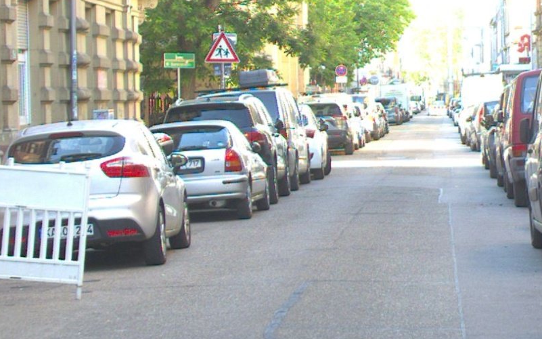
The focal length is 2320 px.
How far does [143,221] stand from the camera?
22251mm

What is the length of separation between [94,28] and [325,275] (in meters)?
25.5

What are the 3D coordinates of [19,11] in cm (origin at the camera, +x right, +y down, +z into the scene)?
(-414, -260, 3851)

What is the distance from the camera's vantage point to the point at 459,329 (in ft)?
49.2

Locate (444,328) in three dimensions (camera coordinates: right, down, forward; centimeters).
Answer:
(113, 103, 1511)

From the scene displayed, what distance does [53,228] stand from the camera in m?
18.8

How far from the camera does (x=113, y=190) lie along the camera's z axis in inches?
874

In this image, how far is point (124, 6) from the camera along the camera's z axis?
48.6 m

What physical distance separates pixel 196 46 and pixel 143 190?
153 feet

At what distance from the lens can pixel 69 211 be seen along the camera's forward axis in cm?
1883

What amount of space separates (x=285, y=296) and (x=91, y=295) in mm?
1947

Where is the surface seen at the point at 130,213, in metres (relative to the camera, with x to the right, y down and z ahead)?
(-1.34, 0.41, 22.18)

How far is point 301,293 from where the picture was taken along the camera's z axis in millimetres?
17634

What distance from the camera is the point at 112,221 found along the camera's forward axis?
22.2m

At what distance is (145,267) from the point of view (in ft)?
71.4
